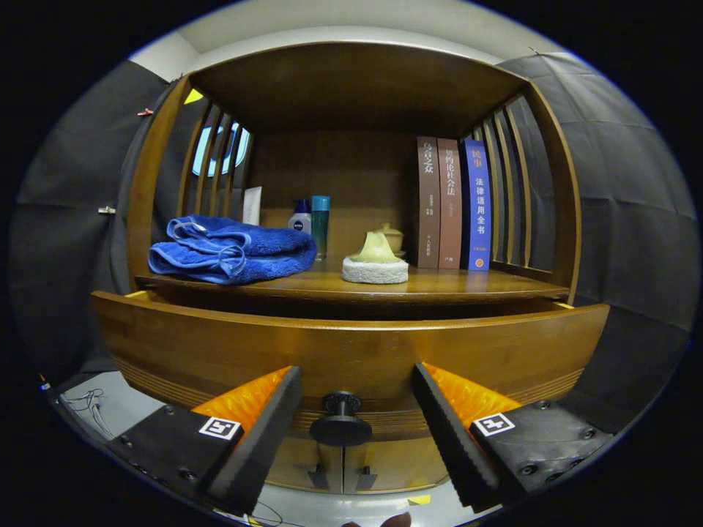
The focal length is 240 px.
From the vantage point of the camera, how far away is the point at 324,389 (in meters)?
0.139

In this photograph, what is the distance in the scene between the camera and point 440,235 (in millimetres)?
382

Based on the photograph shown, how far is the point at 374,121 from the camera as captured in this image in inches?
18.12

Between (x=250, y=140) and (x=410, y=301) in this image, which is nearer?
(x=410, y=301)

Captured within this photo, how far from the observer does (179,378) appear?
141 mm

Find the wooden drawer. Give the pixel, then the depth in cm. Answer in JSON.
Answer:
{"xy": [351, 351], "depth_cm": 13.8}

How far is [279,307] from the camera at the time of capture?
0.706ft

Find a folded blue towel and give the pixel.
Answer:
(231, 249)

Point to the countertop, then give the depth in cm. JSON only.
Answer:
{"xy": [351, 290], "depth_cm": 21.1}

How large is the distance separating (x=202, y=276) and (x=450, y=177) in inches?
15.77

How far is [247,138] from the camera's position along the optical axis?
0.485m

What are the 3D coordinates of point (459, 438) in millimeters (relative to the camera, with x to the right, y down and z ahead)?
(39, 71, 56)

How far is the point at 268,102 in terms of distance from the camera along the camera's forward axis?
1.154ft

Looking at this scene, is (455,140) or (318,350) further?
(455,140)

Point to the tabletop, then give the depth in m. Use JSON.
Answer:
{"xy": [454, 289], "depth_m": 0.216}

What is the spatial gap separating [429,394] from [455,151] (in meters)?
0.426

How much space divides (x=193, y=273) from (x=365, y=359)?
0.636 feet

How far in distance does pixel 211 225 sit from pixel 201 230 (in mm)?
50

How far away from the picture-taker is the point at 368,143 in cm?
51.6

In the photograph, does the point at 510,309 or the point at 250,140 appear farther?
the point at 250,140

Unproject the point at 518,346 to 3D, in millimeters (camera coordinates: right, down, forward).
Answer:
(125, 70, 137)
